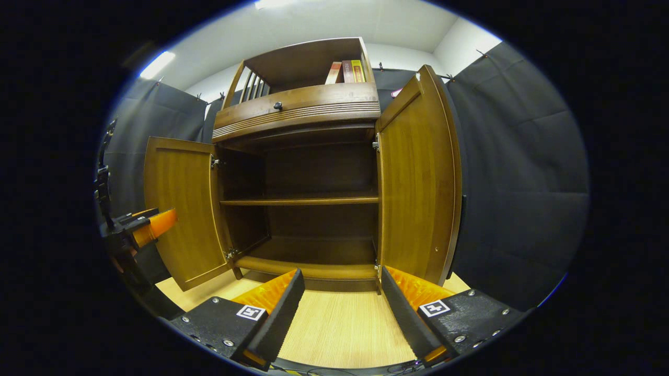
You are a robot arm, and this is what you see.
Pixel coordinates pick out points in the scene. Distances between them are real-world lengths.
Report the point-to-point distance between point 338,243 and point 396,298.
43.6 cm
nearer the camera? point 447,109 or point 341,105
Point 447,109
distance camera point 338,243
50.9 cm
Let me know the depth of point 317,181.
52.3 cm
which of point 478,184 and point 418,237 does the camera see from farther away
Point 478,184
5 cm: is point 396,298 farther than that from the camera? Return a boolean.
True
